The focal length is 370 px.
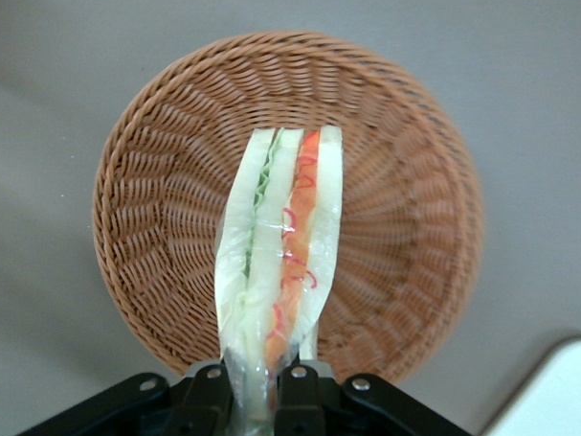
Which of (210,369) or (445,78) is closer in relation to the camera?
(210,369)

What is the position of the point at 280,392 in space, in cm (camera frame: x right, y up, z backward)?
(-0.3, -5.1, -10.6)

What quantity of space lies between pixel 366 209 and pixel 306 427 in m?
0.235

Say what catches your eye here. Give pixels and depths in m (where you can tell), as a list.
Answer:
- clear-wrapped triangular sandwich (279, 267)
- round woven wicker basket (169, 152): 0.311 m

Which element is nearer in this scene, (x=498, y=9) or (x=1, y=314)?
(x=498, y=9)

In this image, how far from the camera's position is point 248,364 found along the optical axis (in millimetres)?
134

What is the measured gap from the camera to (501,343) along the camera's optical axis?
0.336 m

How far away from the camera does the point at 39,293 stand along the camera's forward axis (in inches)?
14.63

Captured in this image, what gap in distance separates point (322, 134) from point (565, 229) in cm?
25.4

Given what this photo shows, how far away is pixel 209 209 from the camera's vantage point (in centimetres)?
32.1

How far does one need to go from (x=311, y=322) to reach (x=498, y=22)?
10.95 inches

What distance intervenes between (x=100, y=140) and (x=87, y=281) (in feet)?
0.453

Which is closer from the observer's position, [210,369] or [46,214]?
[210,369]

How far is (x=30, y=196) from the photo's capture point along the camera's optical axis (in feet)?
1.148

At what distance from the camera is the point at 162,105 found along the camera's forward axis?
27.3cm

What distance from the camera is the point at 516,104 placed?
29.2 cm

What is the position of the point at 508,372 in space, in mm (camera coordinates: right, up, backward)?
(205, -145, -341)

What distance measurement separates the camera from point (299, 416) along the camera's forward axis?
0.291ft
